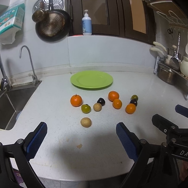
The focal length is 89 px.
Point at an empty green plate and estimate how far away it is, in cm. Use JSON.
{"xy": [91, 79], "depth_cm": 45.8}
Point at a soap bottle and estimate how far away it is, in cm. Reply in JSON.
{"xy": [87, 24], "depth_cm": 39.9}
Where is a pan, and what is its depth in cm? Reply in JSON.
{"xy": [52, 24], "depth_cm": 35.2}
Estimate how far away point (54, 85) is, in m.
0.45
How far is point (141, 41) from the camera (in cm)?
49.1
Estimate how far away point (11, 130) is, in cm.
21.2
